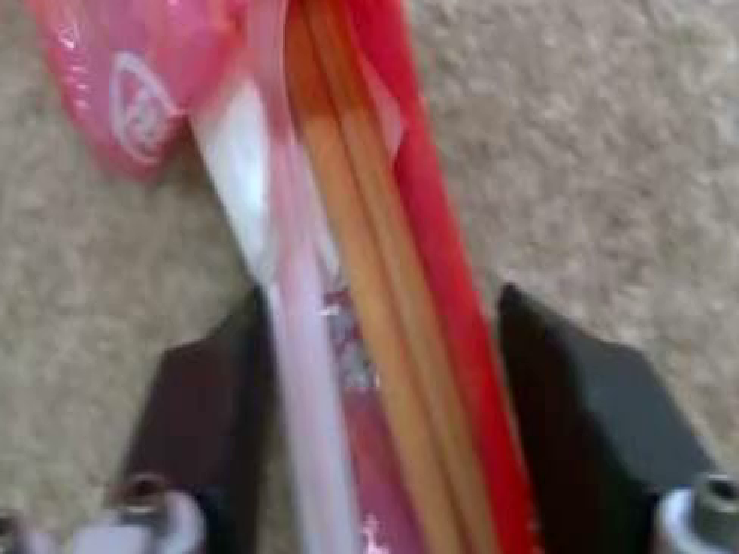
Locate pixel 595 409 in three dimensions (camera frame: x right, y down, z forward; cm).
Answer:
(2.9, 1.3, 9.5)

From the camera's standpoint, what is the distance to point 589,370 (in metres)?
0.103

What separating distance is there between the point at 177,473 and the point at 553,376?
5.6 cm

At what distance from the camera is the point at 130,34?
14.1 cm

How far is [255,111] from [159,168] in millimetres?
28

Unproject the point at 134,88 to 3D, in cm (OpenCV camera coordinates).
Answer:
(-4.6, -2.7, 14.1)

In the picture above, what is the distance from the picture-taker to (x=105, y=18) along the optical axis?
0.142 metres

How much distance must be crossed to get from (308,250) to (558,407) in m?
0.046

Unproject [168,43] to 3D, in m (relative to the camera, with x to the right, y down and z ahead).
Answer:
(-0.038, -0.033, 0.139)

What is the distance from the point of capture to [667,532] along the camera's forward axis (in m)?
0.081

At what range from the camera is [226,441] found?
9.1 cm

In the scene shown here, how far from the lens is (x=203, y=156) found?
151 millimetres

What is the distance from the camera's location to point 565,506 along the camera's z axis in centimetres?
10.3

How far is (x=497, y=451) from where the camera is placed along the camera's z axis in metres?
0.123

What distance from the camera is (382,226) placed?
0.130 metres

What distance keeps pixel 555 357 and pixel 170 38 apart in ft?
0.274

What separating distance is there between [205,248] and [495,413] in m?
0.064
